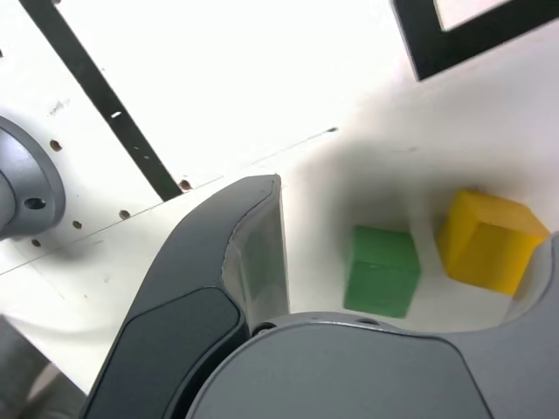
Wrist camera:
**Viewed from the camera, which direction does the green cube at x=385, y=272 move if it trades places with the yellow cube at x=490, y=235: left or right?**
Right.

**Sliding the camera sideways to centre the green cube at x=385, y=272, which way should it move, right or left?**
Right.

